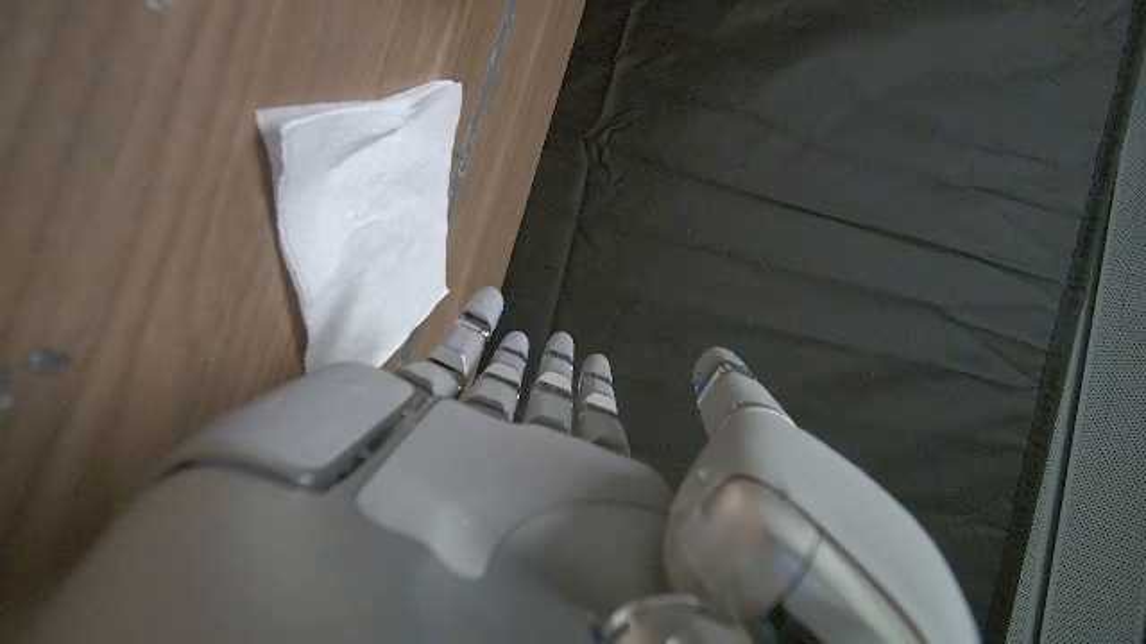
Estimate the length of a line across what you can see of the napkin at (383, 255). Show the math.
Physical size ≈ 14.9 cm
Opposite edges: (358, 103), (399, 348)
Size in pixels = √((399 - 358)² + (348 - 103)²) = 248 px
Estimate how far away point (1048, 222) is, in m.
0.611
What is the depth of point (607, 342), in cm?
57.9
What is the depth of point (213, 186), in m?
0.124
